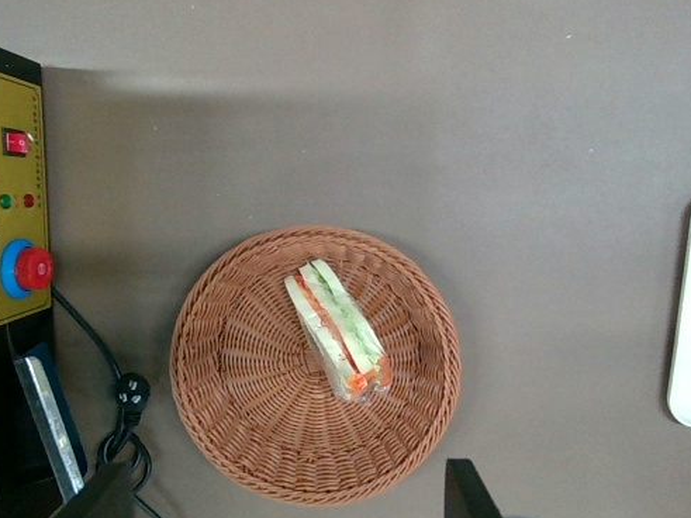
distance between the sandwich @ (339, 331) and the point at (362, 190): 0.163m
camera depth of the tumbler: not in this picture
round reddish-brown basket position in the image: (252, 379)
red stop button position in the image: (24, 268)
